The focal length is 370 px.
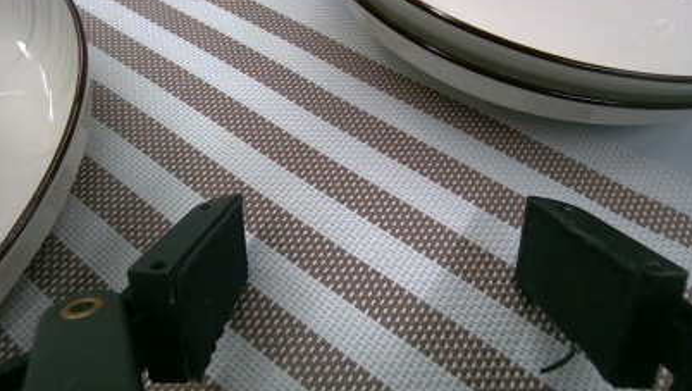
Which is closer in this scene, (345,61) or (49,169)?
(49,169)

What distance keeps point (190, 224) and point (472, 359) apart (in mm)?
73

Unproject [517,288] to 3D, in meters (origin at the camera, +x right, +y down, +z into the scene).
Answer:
(0.046, 0.025, 0.099)

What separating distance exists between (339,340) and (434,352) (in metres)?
0.024

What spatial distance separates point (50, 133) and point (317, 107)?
8.1cm

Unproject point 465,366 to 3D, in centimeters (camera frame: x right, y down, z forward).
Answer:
(2.9, 4.2, 9.0)

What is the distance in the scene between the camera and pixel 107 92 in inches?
5.23

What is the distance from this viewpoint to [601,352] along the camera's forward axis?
0.204 ft

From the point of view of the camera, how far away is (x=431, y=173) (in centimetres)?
11.6

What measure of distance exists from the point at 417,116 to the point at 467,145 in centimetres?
1.9

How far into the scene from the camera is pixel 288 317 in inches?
3.76

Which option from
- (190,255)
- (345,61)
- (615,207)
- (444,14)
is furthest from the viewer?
(345,61)

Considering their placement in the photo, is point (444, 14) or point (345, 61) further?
point (345, 61)

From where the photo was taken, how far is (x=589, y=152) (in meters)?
0.120

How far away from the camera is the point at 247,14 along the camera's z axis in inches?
6.04

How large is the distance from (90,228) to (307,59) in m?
0.091

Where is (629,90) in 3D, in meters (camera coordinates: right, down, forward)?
(0.066, -0.024, 0.085)

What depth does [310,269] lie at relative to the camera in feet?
0.333

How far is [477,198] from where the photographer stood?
0.112 meters

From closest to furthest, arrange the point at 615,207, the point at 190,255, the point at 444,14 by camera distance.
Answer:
the point at 190,255
the point at 444,14
the point at 615,207

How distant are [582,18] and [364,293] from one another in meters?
0.132

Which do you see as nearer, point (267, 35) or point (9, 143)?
point (9, 143)

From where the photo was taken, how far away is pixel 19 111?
11.8 centimetres
